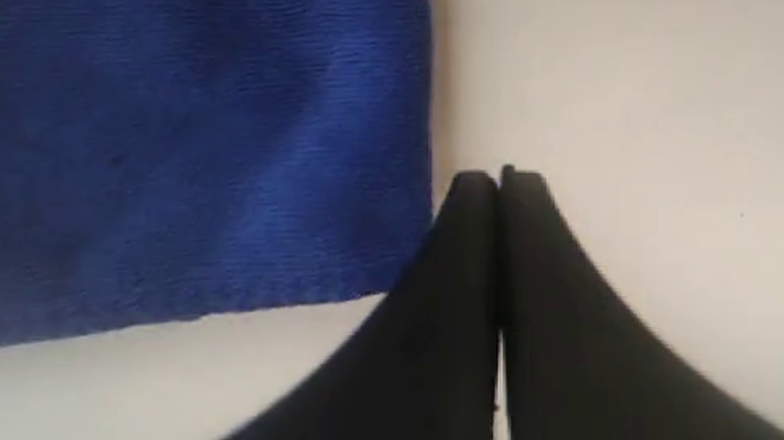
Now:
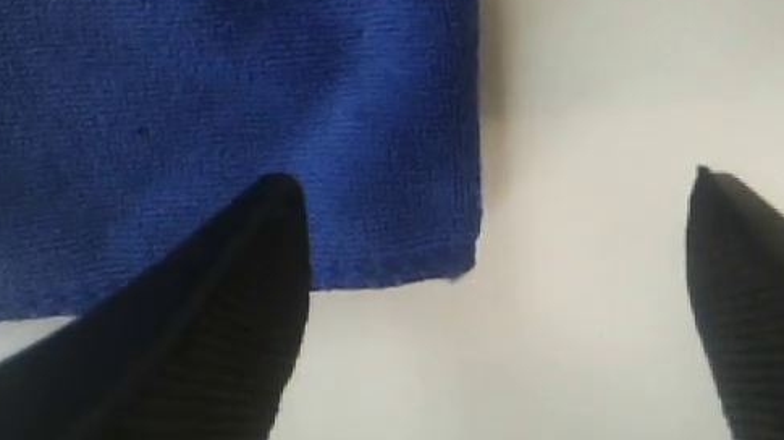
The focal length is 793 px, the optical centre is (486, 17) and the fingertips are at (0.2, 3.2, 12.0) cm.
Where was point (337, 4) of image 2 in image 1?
[306, 39]
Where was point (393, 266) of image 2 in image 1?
[352, 279]
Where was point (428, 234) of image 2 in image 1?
[384, 248]
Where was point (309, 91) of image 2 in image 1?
[277, 119]
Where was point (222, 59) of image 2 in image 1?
[198, 90]
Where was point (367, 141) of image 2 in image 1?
[330, 164]
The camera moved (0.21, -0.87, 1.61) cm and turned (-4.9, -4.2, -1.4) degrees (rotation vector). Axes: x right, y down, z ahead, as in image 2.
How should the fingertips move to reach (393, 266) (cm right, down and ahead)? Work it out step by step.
In image 1: (352, 279)
Lens distortion: small
Without the rotation = (352, 279) rotated by (4.9, 4.2, 1.4) degrees = (408, 201)
Disparity in y = 201 − 266 = -65 px
Pixels from centre = 201 − 17 = 184 px
Depth = (focal length × move down − pixels from centre × move ahead) / disparity = (793 × (-0.87) − 184 × 1.61) / (-65) = (-689.91 − 296.24) / (-65) = -986.15 / (-65) = 15.2 cm
Right of the camera = (x − centre x) × depth / focal length = (393 − 486) × 15.2 / 793 = -1.8 cm
Down from the camera = (y − centre y) × depth / focal length = (266 − 17) × 15.2 / 793 = 4.8 cm
From the fingertips = (right, down, depth) − fingertips = (-1.8, 4.8, 15.2) − (0.2, 3.2, 12.0) = (-2.0, 1.6, 3.2) cm
Would the fingertips close on that exact spot? no
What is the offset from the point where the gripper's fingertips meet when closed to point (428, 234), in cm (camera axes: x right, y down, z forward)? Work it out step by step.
In image 1: (384, 248)
Lens distortion: small
Without the rotation = (384, 248) rotated by (4.9, 4.2, 1.4) degrees = (440, 173)
Disparity in y = 173 − 234 = -61 px
Pixels from centre = 173 − 17 = 156 px
Depth = (focal length × move down − pixels from centre × move ahead) / disparity = (793 × (-0.87) − 156 × 1.61) / (-61) = (-689.91 − 251.16) / (-61) = -941.07 / (-61) = 15.4 cm
Right of the camera = (x − centre x) × depth / focal length = (428 − 486) × 15.4 / 793 = -1.1 cm
Down from the camera = (y − centre y) × depth / focal length = (234 − 17) × 15.4 / 793 = 4.2 cm
From the fingertips = (right, down, depth) − fingertips = (-1.1, 4.2, 15.4) − (0.2, 3.2, 12.0) = (-1.3, 1.0, 3.4) cm
Would the fingertips close on that exact spot? no
